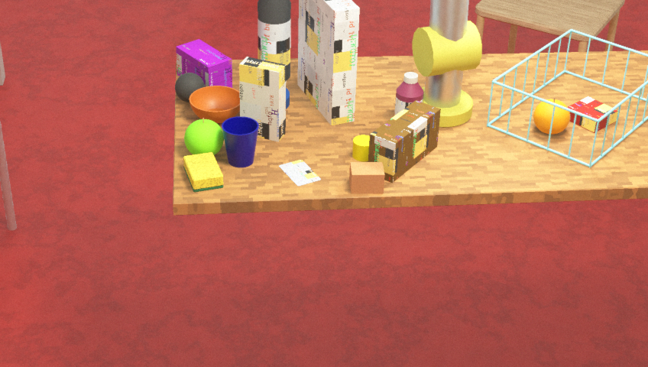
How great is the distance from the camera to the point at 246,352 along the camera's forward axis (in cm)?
311.0

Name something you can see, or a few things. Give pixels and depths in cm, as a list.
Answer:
- sponge (203, 172): 223.4 cm

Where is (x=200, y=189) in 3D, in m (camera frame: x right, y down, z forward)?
(-0.245, 0.011, 2.227)

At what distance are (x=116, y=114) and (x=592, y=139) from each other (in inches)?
87.44

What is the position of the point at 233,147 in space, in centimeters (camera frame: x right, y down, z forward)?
(-18.4, -7.2, 227.5)

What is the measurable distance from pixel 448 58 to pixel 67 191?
1.793 meters

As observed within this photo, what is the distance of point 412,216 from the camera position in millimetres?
3679

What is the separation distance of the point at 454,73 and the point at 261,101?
1.391 feet

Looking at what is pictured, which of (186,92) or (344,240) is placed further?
(344,240)

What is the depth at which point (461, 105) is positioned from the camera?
2.481 m

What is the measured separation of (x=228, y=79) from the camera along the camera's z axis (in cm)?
257.0

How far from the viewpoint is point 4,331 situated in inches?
124.22

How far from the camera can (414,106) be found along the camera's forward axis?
2348 mm

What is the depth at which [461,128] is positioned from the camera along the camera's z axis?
2466 millimetres

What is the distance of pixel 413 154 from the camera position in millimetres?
2307

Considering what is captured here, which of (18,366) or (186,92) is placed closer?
(186,92)

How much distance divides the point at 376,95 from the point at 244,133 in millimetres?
395

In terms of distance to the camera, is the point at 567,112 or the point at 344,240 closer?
the point at 567,112
